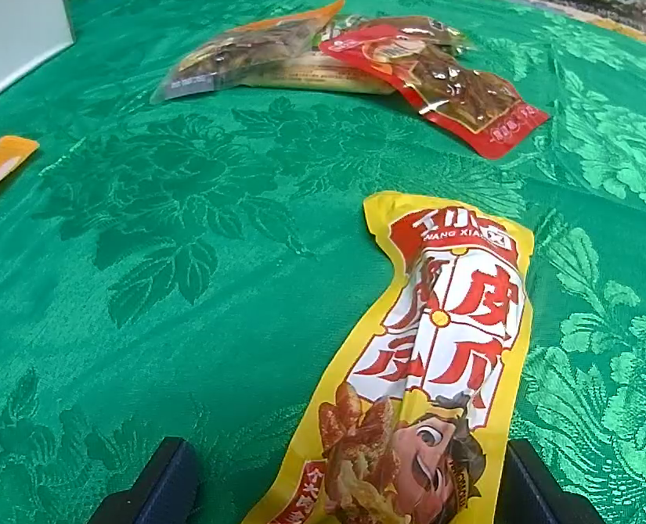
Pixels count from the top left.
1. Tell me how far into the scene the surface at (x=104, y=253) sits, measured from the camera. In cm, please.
Roughly 17.6 cm.
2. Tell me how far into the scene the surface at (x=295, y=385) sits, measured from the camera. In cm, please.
Roughly 13.2 cm.
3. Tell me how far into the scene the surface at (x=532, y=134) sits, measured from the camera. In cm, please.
Roughly 22.8 cm.
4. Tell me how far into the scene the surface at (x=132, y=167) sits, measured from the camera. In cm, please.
Roughly 21.9 cm.
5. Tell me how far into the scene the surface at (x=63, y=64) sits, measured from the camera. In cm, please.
Roughly 36.2 cm.
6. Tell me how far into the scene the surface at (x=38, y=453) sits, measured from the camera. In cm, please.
Roughly 11.8 cm.
